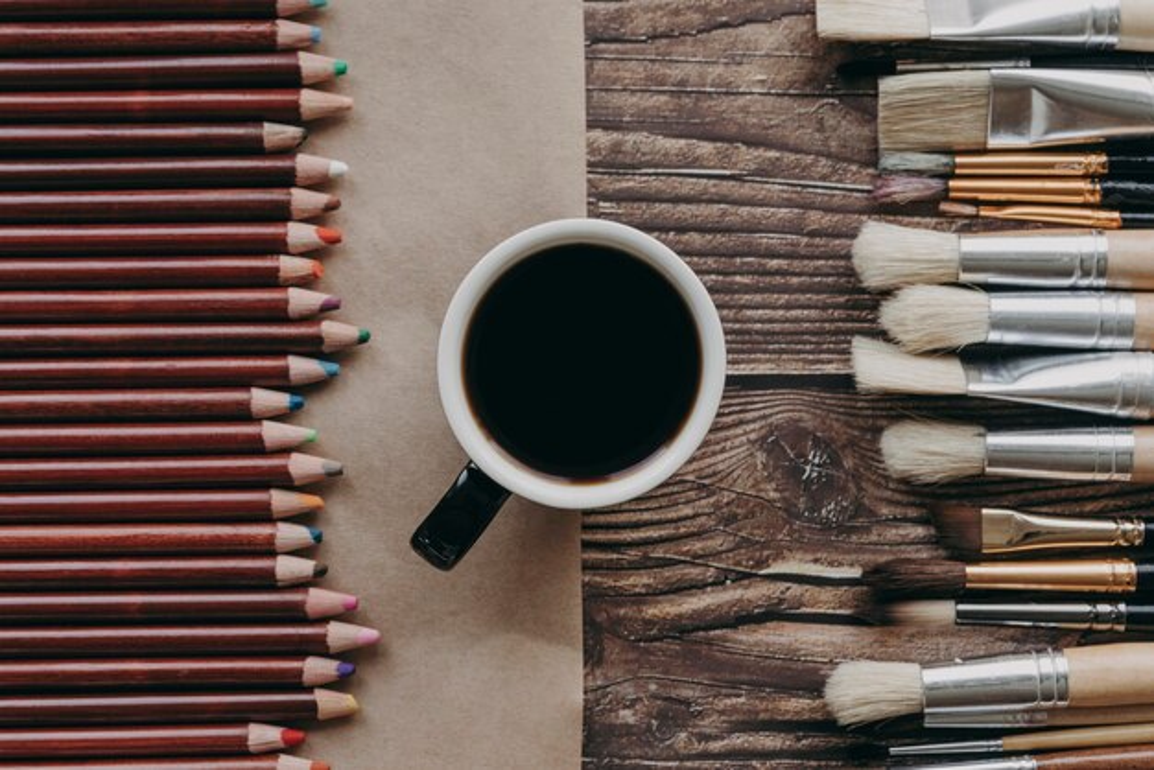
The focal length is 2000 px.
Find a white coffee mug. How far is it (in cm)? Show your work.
Position in the image: (506, 466)
Edges: (432, 562), (668, 249)
Apparent size = √((668 − 432)² + (562 − 249)²) = 392 px
True size ≈ 11.3 cm
Distance from the camera = focal length × true size ÷ apparent size = 2000 × 11.3 ÷ 392 = 57.7 cm
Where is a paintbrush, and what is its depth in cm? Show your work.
Position in the image: (1018, 452)
Edges: (882, 450), (1153, 455)
Apparent size = √((1153 − 882)² + (455 − 450)²) = 271 px
True size ≈ 8.3 cm
Distance from the camera = focal length × true size ÷ apparent size = 2000 × 8.3 ÷ 271 = 61.3 cm
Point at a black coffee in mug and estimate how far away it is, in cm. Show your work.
Position in the image: (581, 361)
Edges: (465, 380), (699, 343)
Apparent size = √((699 − 465)² + (380 − 343)²) = 237 px
True size ≈ 6.9 cm
Distance from the camera = focal length × true size ÷ apparent size = 2000 × 6.9 ÷ 237 = 58.2 cm
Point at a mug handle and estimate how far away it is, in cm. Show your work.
Position in the image: (459, 518)
Edges: (426, 560), (489, 478)
Apparent size = √((489 − 426)² + (560 − 478)²) = 103 px
True size ≈ 3.0 cm
Distance from the camera = focal length × true size ÷ apparent size = 2000 × 3.0 ÷ 103 = 58.3 cm
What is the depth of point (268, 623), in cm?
61.3
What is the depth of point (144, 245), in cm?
61.0
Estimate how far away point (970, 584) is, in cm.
61.6
